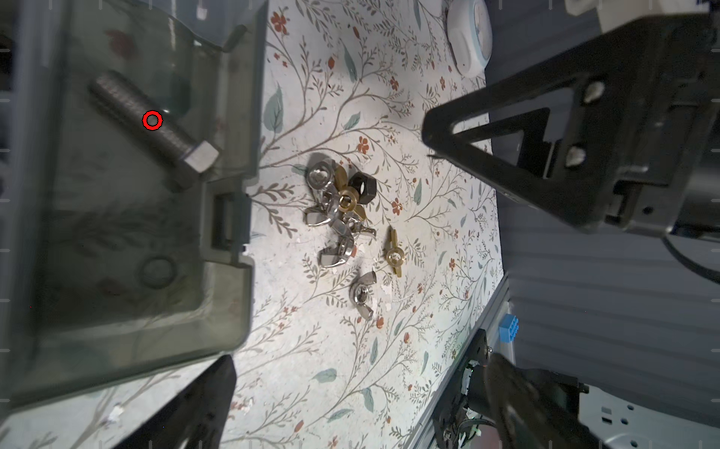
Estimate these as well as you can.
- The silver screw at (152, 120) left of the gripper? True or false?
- true
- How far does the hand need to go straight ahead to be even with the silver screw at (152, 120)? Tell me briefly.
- I'd say 0.060m.
